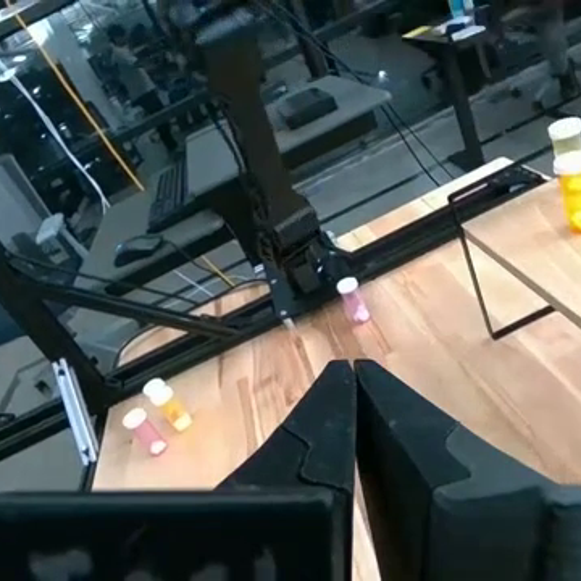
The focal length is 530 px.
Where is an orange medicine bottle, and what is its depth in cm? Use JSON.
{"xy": [160, 394], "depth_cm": 65.8}
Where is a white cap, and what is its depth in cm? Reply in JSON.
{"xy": [573, 162], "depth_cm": 41.1}
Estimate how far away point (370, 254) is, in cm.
82.0
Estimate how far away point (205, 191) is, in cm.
107.5
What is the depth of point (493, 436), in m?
0.480
